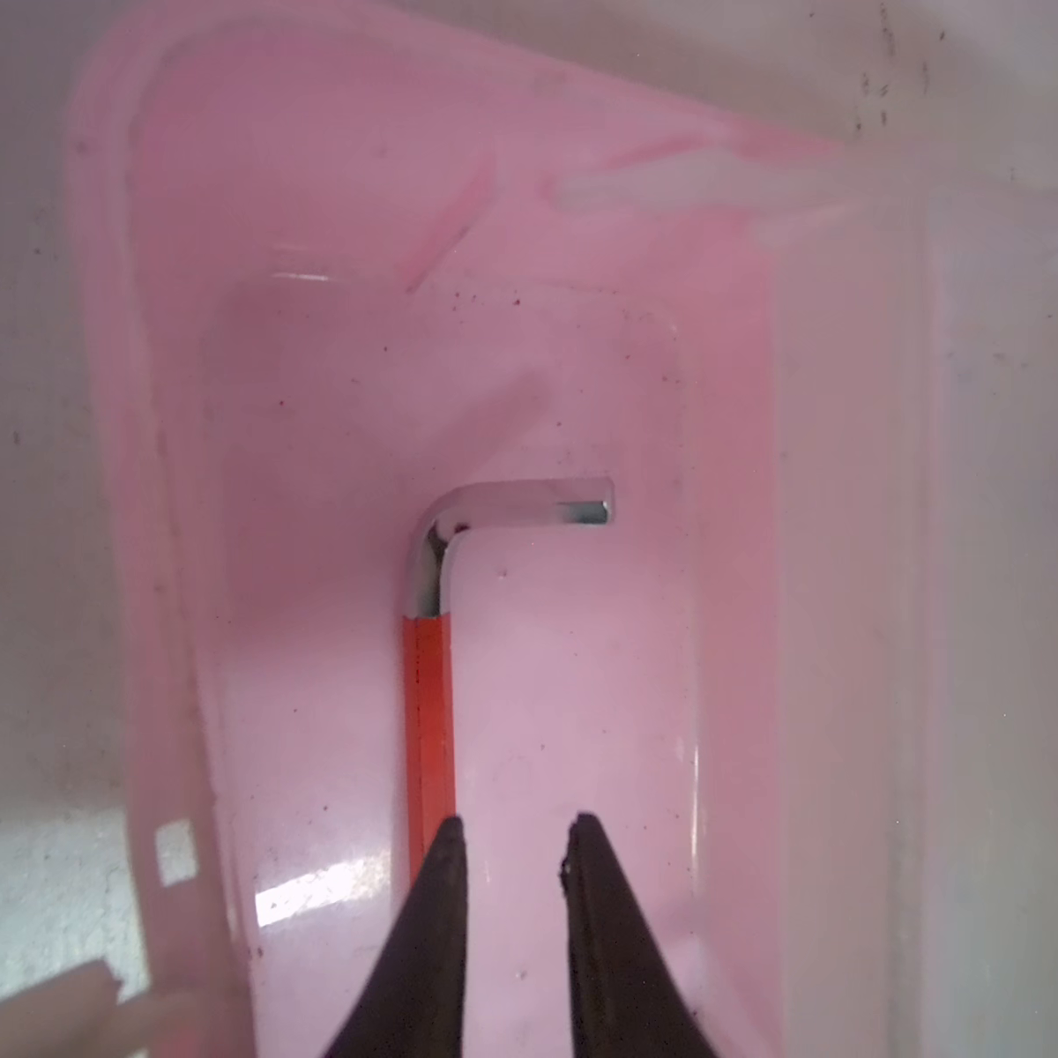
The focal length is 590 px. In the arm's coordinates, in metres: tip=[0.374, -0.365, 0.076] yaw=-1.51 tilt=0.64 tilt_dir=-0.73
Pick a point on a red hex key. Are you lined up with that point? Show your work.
Red hex key: at (428, 715)
Going straight down, the gripper lands at: (389, 729)
Error right in the image ≈ 0.009 m
Error up in the image ≈ 0.002 m
Image right, in the arm's axes = (cos(yaw), sin(yaw)) = (cos(-1.51), sin(-1.51)) = (0.061, -0.998)
Image up, in the arm's axes = (-sin(yaw), cos(yaw)) = (0.998, 0.061)
Move = error right × image right + error up × image up = 0.009 × (0.061, -0.998) + 0.002 × (0.998, 0.061) = (0.003, -0.009) m
Goal = tip + move = (0.374, -0.365) + (0.003, -0.009) = (0.377, -0.374) m
Length of the move = √(0.003² + (-0.009)²) = 0.009 m
Lined up (within 0.02 m)? 0.009 < 0.02, so yes
